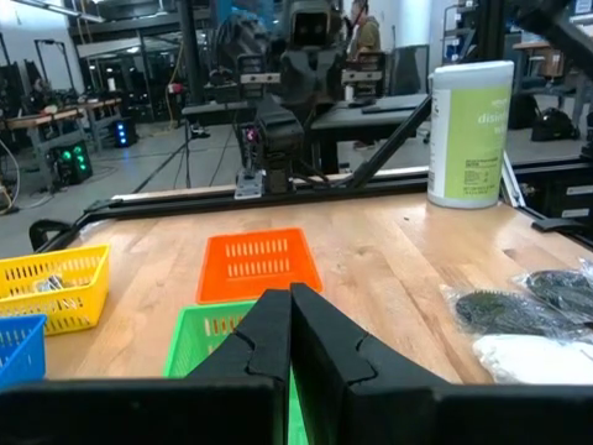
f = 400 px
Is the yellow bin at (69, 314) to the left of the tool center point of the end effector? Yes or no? yes
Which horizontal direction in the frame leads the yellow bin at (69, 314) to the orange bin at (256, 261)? right
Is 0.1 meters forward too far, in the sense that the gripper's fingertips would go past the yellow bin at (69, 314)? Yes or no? no
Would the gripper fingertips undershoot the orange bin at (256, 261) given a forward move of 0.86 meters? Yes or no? no
